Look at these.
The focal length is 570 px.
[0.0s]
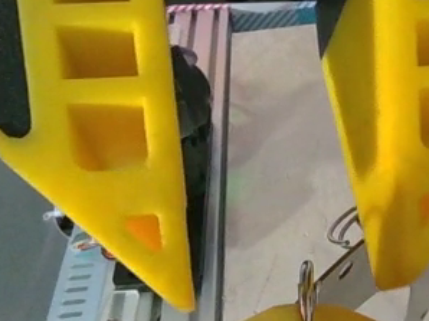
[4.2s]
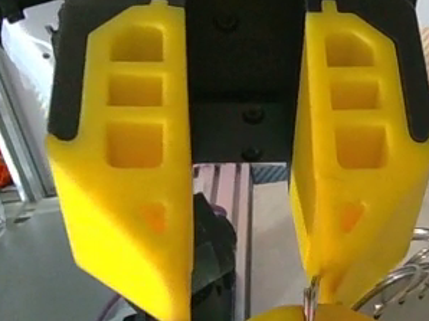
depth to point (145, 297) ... 10.3 cm.
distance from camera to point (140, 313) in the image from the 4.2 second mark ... 55.1 cm.
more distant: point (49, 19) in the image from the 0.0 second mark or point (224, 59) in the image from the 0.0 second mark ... Point (224, 59) in the image from the 0.0 second mark.
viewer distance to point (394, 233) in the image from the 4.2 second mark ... 10.6 cm.
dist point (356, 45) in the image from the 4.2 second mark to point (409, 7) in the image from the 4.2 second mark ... 1.8 cm.
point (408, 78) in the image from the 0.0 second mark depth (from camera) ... 8.5 cm.
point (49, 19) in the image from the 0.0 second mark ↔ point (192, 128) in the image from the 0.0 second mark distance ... 34.5 cm.
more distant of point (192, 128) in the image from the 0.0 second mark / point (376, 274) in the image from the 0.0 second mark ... Point (192, 128) in the image from the 0.0 second mark.
